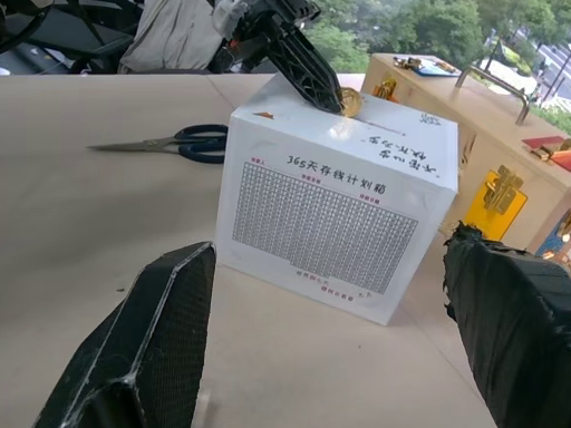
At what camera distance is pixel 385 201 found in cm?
30.7

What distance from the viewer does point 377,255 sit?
13.01 inches

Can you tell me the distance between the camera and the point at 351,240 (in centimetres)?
33.0

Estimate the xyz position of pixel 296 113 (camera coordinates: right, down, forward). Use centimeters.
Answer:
(0.8, -7.5, 33.1)

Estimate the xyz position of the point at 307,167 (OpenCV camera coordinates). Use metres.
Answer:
(0.016, -0.032, 0.311)

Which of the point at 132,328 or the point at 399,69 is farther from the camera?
the point at 399,69

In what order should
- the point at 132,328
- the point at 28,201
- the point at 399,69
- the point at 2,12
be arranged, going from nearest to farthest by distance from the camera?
the point at 132,328
the point at 2,12
the point at 28,201
the point at 399,69

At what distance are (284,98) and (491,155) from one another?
0.686 feet

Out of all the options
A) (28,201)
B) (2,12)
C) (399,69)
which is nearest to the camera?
(2,12)

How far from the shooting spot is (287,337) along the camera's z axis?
0.339 metres

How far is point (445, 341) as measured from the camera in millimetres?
363

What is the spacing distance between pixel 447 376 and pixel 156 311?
0.324 m

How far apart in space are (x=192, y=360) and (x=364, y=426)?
0.816ft

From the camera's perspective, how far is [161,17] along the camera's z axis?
1010mm

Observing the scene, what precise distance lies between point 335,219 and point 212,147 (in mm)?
237

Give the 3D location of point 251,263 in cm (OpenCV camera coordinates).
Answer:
(-2.8, 4.2, 36.9)

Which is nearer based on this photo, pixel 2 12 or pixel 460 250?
pixel 460 250

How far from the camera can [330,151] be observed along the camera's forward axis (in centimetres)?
30.0

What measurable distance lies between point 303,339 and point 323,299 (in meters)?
0.041

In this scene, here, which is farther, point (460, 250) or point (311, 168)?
point (311, 168)

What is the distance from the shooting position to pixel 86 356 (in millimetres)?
62

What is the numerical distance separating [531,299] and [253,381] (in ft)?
0.863

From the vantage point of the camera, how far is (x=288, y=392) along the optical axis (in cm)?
30.1
